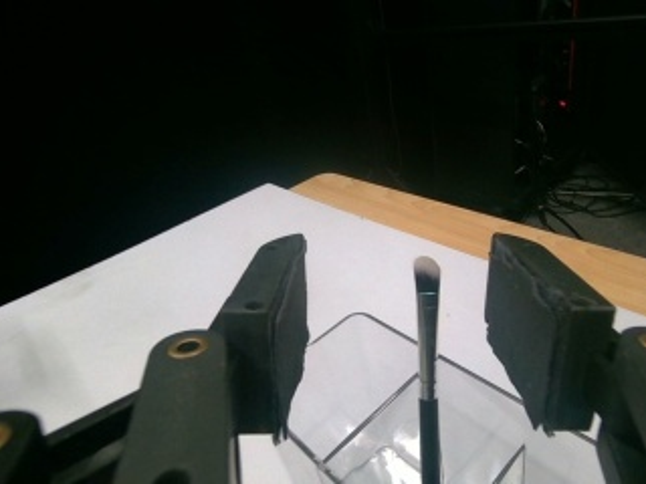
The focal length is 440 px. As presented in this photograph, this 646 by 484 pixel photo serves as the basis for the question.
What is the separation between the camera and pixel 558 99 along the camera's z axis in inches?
69.98

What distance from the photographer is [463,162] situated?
1638mm

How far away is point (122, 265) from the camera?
0.513 metres

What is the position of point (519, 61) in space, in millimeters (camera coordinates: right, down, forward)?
(653, -600, 1399)

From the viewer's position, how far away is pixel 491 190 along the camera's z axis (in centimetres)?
163.0

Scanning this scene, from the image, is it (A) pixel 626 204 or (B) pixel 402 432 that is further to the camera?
(A) pixel 626 204

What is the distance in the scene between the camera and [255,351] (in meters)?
0.074

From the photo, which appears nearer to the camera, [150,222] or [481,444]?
[481,444]

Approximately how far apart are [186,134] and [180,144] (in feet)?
0.084

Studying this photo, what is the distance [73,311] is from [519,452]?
0.436m

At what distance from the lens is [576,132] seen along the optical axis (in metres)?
1.845

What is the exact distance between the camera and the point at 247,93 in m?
1.033

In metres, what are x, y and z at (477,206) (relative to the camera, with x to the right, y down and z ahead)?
(0.615, -0.141, 1.696)

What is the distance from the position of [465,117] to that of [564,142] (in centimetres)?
62.3

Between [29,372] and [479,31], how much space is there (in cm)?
111.3

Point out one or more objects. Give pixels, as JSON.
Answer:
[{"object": "brush", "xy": [426, 333]}]

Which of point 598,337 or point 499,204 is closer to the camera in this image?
point 598,337

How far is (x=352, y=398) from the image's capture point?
0.627 feet
